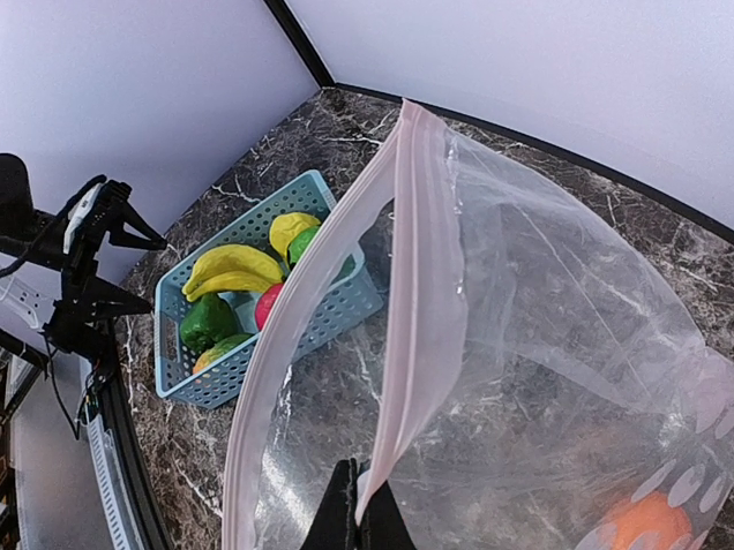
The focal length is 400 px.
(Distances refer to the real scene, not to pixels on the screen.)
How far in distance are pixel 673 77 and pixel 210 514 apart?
0.68 metres

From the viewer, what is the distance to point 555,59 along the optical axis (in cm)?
37.5

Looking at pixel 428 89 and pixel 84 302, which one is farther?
pixel 428 89

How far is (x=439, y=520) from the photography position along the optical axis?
29.7 centimetres

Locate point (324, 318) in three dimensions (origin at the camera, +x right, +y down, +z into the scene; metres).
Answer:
(-0.045, 0.047, 0.419)

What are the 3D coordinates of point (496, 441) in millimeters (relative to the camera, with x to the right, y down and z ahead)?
(115, 146, 315)

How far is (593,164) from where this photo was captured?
0.43 m

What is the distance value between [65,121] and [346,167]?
1.941ft

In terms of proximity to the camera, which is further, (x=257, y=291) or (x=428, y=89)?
(x=428, y=89)

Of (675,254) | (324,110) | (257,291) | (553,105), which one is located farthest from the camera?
(324,110)

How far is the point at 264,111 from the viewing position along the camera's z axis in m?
0.85

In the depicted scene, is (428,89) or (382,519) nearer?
(382,519)

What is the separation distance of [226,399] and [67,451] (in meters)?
0.45

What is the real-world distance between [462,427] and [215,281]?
1.251 ft

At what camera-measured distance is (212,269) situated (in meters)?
0.52

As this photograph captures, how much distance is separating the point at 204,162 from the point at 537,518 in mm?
884

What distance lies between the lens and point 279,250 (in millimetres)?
510

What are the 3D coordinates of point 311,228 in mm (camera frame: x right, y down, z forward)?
(-69, -57, 483)

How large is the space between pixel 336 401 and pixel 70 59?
2.597 feet

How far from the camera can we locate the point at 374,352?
421 millimetres

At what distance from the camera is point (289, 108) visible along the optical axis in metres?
0.88

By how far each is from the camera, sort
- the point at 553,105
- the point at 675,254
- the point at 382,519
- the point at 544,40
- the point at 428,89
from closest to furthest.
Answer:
the point at 382,519 < the point at 675,254 < the point at 544,40 < the point at 553,105 < the point at 428,89

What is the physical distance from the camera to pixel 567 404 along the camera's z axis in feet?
1.00
